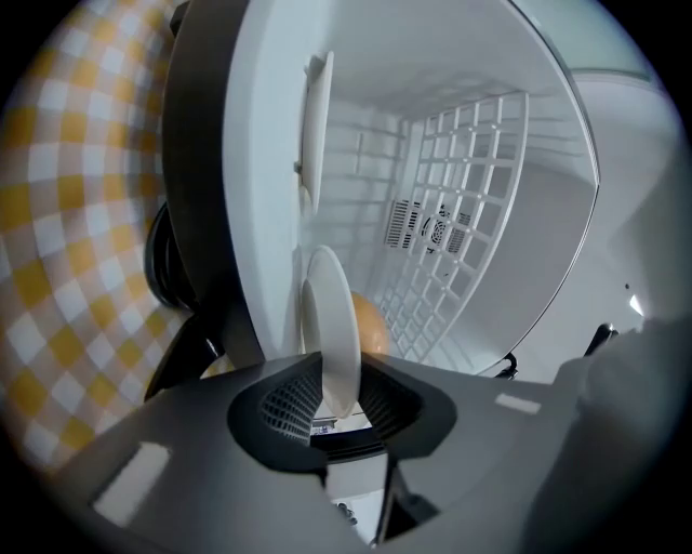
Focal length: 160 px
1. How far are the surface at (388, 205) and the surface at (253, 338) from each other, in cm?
Close to 26 centimeters.
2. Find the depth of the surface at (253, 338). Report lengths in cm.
Maybe 6 centimeters.
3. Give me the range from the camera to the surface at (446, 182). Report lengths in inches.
Close to 6 inches.
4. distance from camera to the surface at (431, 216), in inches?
7 inches.
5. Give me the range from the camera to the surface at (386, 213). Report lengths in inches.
Maybe 10 inches.
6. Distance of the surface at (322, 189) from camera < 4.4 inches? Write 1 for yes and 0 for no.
0
